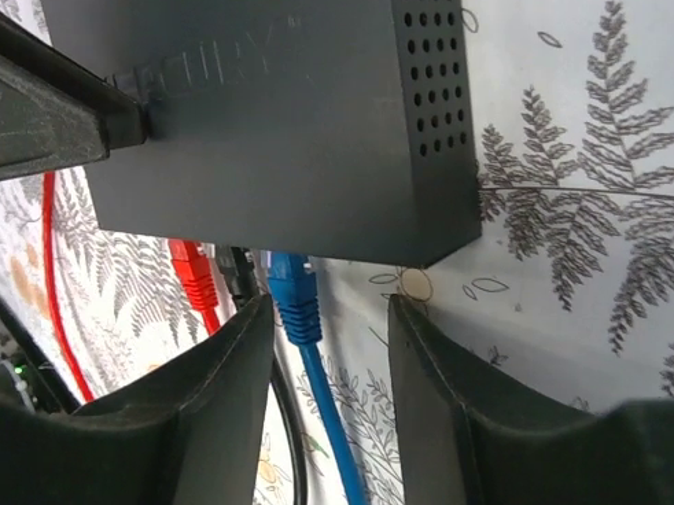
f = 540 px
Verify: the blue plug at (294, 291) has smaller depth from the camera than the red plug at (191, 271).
yes
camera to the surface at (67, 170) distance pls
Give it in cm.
28.9 centimeters
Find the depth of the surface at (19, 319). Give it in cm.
46.2 centimeters
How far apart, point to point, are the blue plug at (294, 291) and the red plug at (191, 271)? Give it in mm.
56 millimeters
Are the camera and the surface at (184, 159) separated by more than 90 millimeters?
yes
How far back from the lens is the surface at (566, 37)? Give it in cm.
10.1 centimeters
